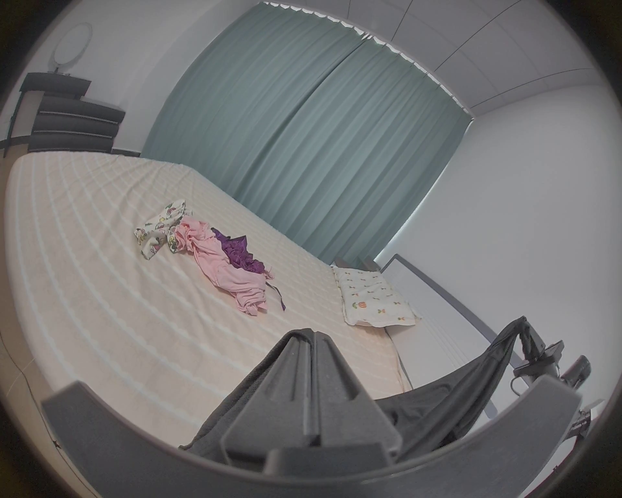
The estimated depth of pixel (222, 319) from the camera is 402 millimeters.
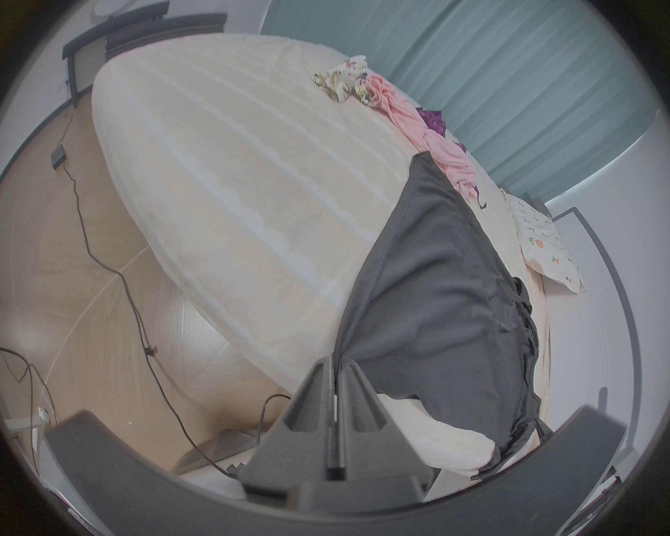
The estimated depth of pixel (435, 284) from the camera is 195 millimeters.
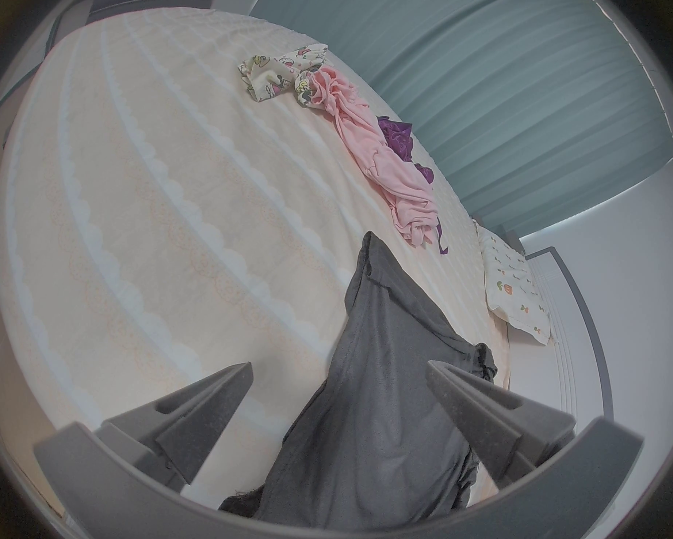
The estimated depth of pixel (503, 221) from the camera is 1190 millimeters.
